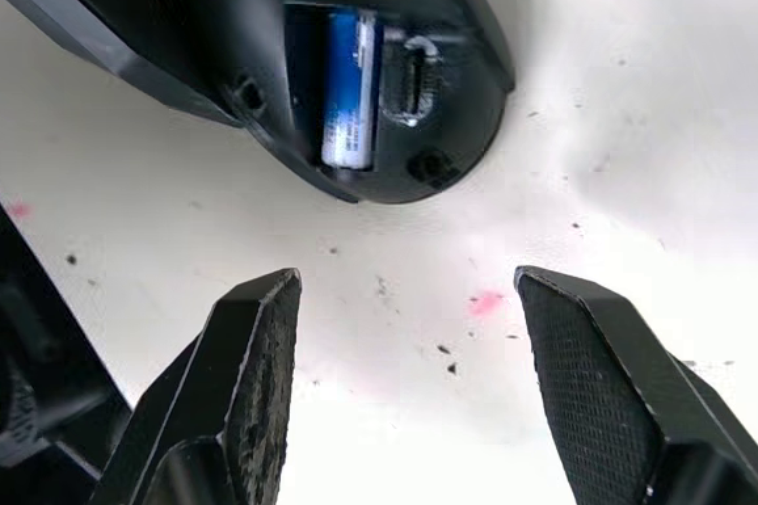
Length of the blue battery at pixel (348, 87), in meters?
Approximately 0.033 m.

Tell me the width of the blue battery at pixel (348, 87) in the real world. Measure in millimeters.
It measures about 11 mm.

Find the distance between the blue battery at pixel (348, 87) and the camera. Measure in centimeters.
It's about 11.0 cm away.

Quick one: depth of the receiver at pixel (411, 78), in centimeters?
It's about 10.8 cm away.

